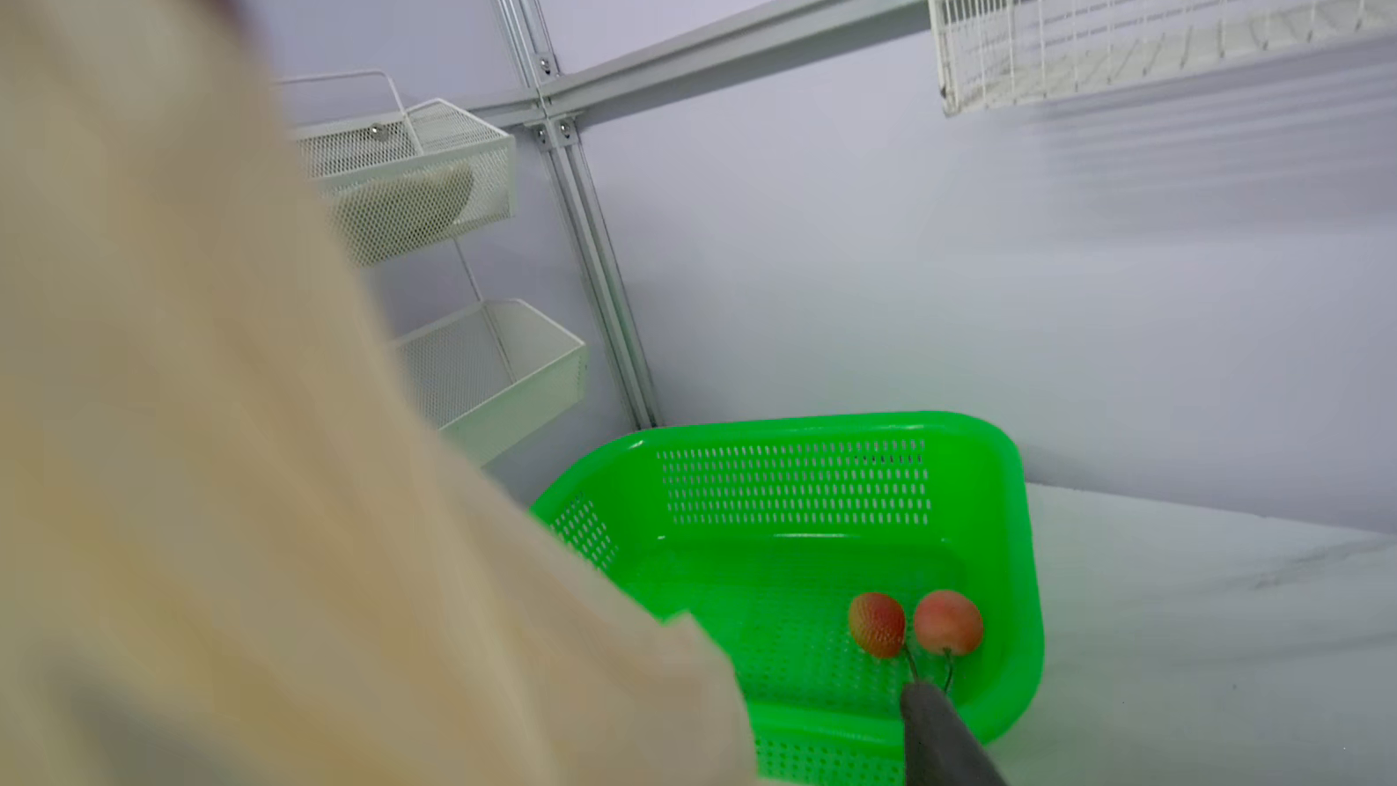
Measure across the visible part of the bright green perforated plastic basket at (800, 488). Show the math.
Real span ≈ 25.1 cm
Opposite edges: (778, 419), (803, 782)
Span in pixels = sqrt((803 - 778)^2 + (782 - 419)^2) = 364 px
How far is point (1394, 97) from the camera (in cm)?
32.9
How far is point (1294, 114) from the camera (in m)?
0.354
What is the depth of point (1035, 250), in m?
0.463
